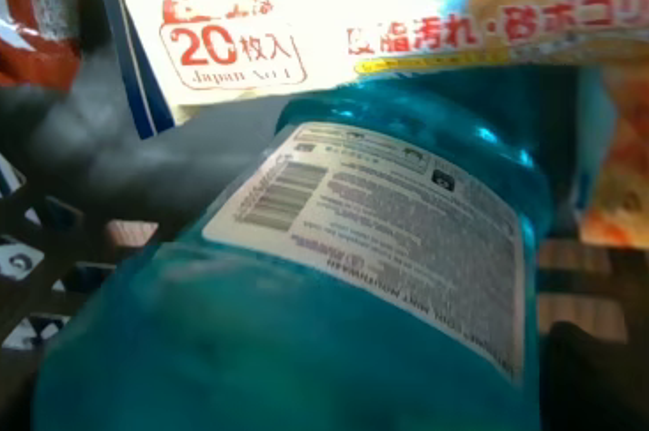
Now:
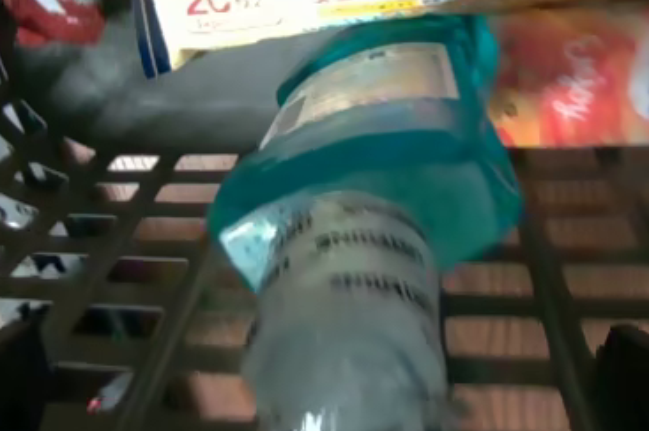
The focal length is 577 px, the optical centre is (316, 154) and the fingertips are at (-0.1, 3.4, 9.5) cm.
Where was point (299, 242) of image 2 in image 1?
out of view
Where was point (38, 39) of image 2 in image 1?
[7, 81]
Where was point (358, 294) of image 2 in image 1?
out of view
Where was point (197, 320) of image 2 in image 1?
out of view
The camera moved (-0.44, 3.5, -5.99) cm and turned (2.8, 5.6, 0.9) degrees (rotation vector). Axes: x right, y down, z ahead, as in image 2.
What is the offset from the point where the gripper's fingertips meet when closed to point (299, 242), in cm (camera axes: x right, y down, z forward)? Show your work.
Same point in image 1: out of view, so can't triangulate
Depth by eye ≈ 9.9 cm
Right of the camera = (x − centre x) × depth / focal length = (299 − 316) × 9.9 / 577 = -0.3 cm
Down from the camera = (y − centre y) × depth / focal length = (242 − 154) × 9.9 / 577 = 1.5 cm
Offset = (right, down, depth) − fingertips = (-0.3, 1.5, 9.9) − (-0.1, 3.4, 9.5) = (-0.2, -1.9, 0.4) cm
If I closed now, would that point be between the fingertips? maybe
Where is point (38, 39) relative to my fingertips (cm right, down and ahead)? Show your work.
Same point in image 1: (7, 81)
Lens distortion: small
Without the rotation = (7, 81) rotated by (-2.8, -5.6, -0.9) degrees = (-69, 112)
Shift in x = -69 − 38 = -107 px
Pixels from centre = -69 − 316 = -385 px
Depth = (focal length × move right − pixels from centre × move ahead) / shift = (577 × (-0.44) − (-385) × (-5.99)) / (-107) = (-253.88 − 2306.15) / (-107) = -2560.03 / (-107) = 23.9 cm
Right of the camera = (x − centre x) × depth / focal length = (38 − 316) × 23.9 / 577 = -11.5 cm
Down from the camera = (y − centre y) × depth / focal length = (39 − 154) × 23.9 / 577 = -4.8 cm
Offset = (right, down, depth) − fingertips = (-11.5, -4.8, 23.9) − (-0.1, 3.4, 9.5) = (-11.4, -8.2, 14.4) cm
If I closed now, would that point be between the fingertips? no
